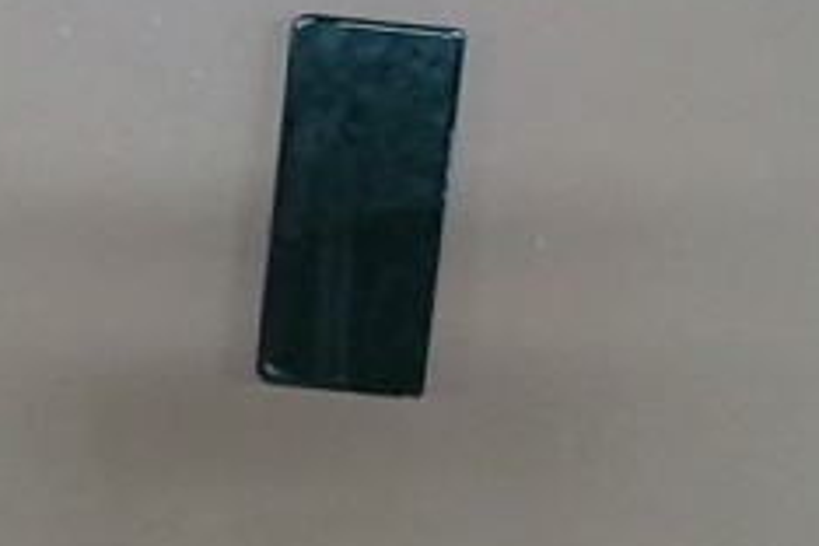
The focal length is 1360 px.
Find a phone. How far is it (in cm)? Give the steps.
Pixel: (372, 89)
Endpoints: (339, 391), (379, 22)
Apparent size = √((379 − 339)² + (391 − 22)²) = 371 px
True size ≈ 15.6 cm
Depth = focal length × true size ÷ apparent size = 1360 × 15.6 ÷ 371 = 57.2 cm
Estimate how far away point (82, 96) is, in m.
0.57
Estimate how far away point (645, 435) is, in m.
0.58
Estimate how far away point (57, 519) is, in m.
0.59
